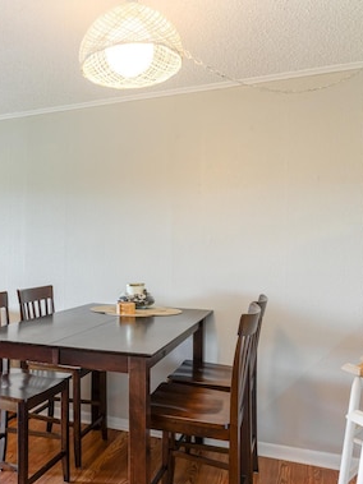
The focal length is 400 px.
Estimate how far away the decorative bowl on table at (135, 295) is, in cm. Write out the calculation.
Edge pixels: (117, 300), (154, 300)
True size ≈ 24.4 cm
Size in pixels = 154 - 117 = 37 px
Distance = focal length × true size / size in pixels = 400 × 24.4 / 37 = 263.8 cm
